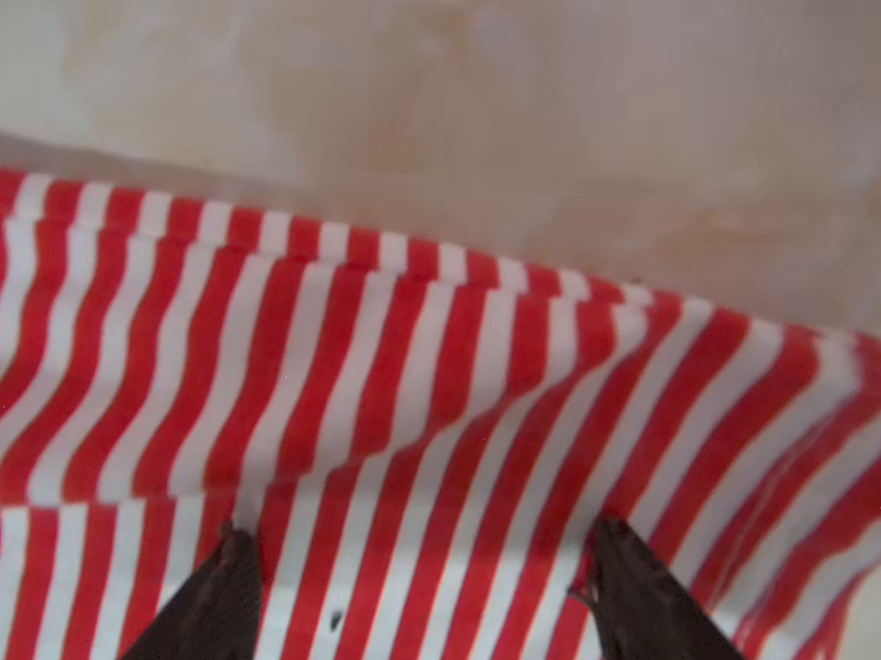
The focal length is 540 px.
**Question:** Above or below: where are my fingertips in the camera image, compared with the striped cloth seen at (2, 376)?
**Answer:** below

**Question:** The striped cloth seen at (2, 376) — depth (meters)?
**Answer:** 0.090 m

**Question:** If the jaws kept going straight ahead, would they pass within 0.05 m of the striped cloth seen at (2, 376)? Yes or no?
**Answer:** no

